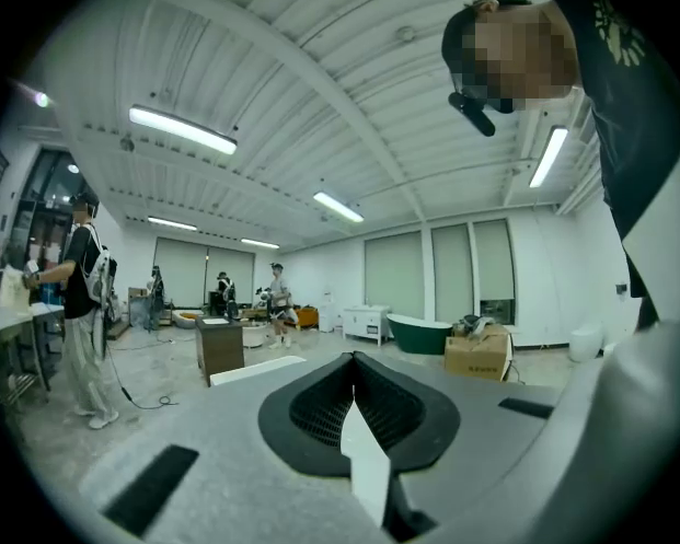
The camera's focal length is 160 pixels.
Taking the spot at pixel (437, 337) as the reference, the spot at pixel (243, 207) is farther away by 0.69 m.
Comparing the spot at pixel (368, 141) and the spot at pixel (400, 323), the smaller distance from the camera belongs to the spot at pixel (368, 141).
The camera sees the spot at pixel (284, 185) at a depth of 2.51 m.
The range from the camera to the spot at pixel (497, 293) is 2.44 m.
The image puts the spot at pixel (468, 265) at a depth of 2.85 m.
